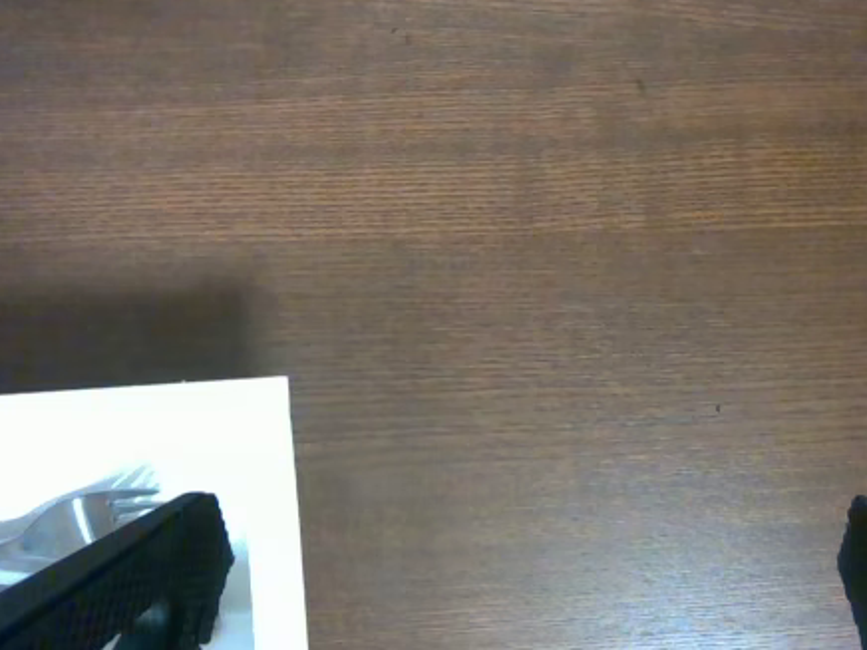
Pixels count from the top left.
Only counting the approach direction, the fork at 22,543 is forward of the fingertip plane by 12.5 centimeters.
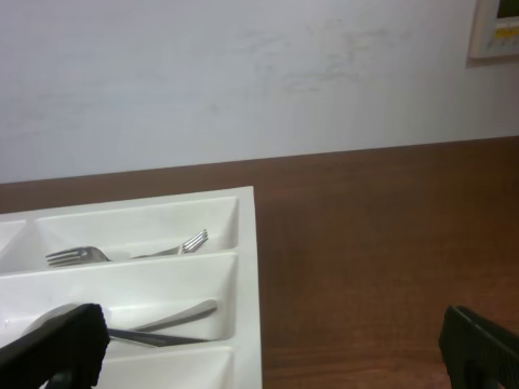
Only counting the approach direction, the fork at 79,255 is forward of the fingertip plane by 25.1 centimeters.
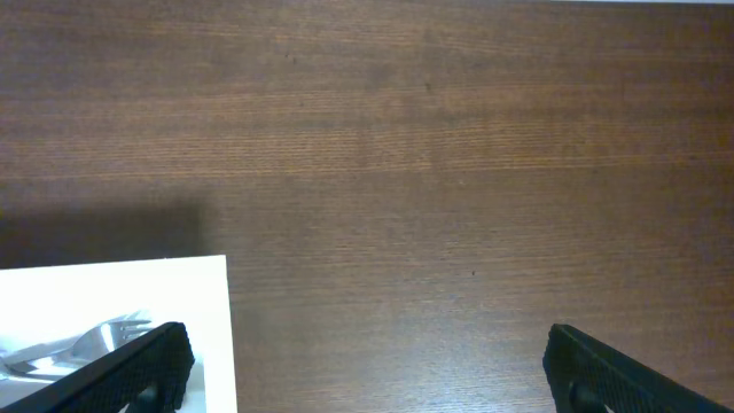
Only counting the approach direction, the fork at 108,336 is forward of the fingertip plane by 13.3 centimeters.
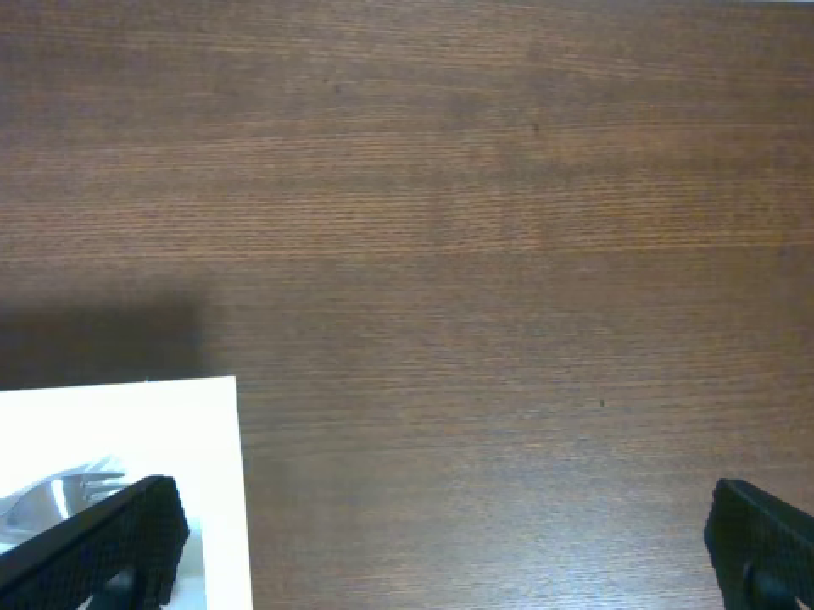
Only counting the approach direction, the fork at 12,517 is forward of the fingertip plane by 12.6 centimeters.
